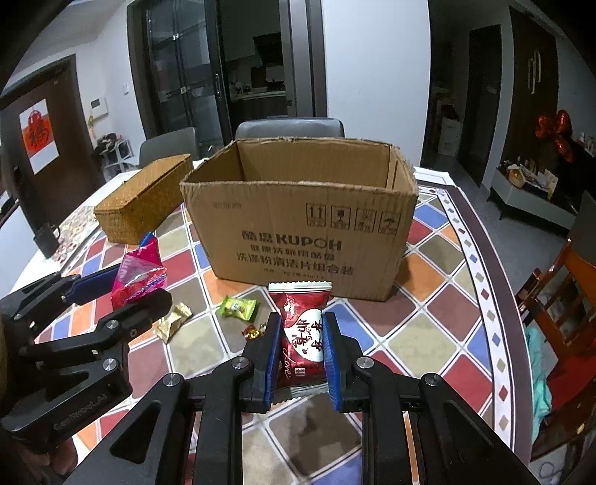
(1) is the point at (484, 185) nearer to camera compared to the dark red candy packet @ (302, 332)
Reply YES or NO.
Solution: NO
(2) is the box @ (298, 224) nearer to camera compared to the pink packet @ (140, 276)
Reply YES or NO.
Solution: NO
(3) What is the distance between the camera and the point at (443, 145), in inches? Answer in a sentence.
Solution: The camera sees the point at (443, 145) at a depth of 101.0 inches.
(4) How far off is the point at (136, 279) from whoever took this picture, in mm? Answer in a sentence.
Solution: The point at (136, 279) lies at roughly 105 millimetres from the camera.
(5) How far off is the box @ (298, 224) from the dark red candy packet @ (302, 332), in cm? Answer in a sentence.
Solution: The distance from the dark red candy packet @ (302, 332) to the box @ (298, 224) is 11.9 centimetres.
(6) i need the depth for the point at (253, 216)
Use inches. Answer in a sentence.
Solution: The z-distance from the camera to the point at (253, 216) is 8.3 inches.
